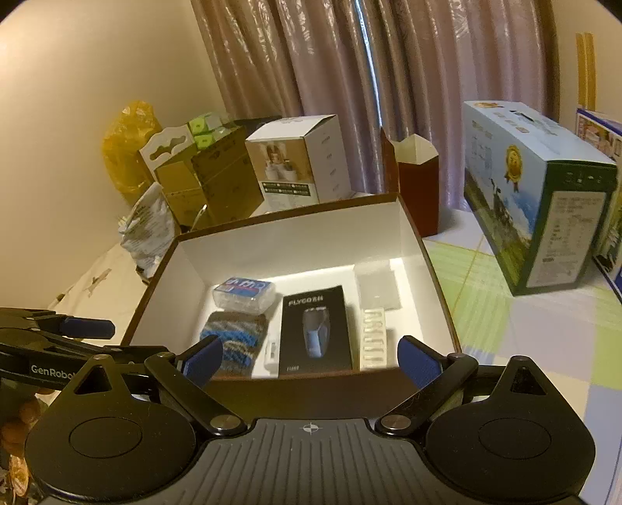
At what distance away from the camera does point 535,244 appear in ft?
0.88

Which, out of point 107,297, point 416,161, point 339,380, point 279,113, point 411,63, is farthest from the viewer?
point 279,113

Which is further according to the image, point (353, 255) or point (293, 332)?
point (353, 255)

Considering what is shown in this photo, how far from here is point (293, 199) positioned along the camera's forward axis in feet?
1.78

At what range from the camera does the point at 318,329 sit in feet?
1.07

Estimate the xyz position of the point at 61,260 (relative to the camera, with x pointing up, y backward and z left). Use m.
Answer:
(0.043, -1.165, 1.371)

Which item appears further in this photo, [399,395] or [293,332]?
[293,332]

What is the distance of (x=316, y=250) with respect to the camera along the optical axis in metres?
0.43

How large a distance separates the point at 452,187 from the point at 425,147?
3.368 feet

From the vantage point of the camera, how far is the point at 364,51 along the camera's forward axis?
39.21 inches

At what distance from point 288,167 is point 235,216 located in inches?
32.77

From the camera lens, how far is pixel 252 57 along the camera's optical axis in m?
1.33

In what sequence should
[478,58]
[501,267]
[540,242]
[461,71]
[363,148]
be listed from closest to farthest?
[540,242] < [501,267] < [478,58] < [461,71] < [363,148]

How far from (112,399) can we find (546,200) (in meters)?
0.36

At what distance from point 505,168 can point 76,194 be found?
174.9 centimetres

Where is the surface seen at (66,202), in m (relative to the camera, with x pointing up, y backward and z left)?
(0.351, -1.109, 1.295)

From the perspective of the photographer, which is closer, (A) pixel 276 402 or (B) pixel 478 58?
(A) pixel 276 402

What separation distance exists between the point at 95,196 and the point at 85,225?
174mm

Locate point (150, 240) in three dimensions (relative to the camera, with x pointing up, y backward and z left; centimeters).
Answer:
(11.7, -106.5, 65.9)

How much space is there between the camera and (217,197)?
115.0 centimetres

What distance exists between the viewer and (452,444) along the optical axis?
0.152 ft

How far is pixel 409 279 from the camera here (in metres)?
0.39

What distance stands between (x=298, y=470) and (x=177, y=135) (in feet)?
5.29
